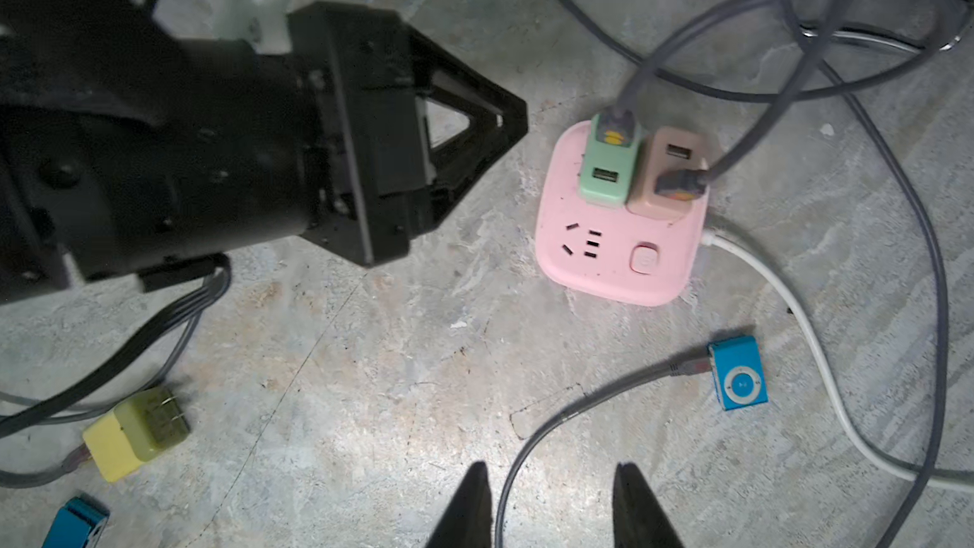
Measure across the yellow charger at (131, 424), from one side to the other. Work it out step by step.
Actual size: about 4.1 cm
Opposite edges: (119, 403), (152, 459)
Size in the image = sqrt((152 - 119)^2 + (459 - 403)^2) = 65 px
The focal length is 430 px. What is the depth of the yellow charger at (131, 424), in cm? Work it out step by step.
Depth = focal length * actual size / size in the image = 430 * 4.1 / 65 = 27.1 cm
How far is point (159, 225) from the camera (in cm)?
10.2
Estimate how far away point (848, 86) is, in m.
0.275
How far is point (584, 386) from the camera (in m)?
0.290
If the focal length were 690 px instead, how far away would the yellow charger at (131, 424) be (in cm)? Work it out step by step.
Depth = focal length * actual size / size in the image = 690 * 4.1 / 65 = 43.5 cm
